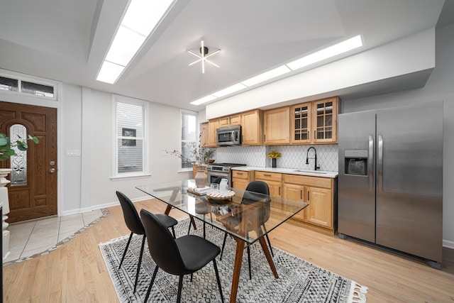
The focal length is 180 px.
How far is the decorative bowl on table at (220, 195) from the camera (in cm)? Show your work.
Edge pixels: (206, 195), (234, 195)
True size ≈ 31.1 cm
Apparent size = 234 − 206 = 28 px
Distance from the camera = focal length × true size / apparent size = 180 × 31.1 / 28 = 199.9 cm
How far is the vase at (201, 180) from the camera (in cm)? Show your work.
Edge pixels: (200, 170), (200, 187)
True size ≈ 23.1 cm
Apparent size = 187 − 170 = 17 px
Distance from the camera = focal length × true size / apparent size = 180 × 23.1 / 17 = 244.6 cm
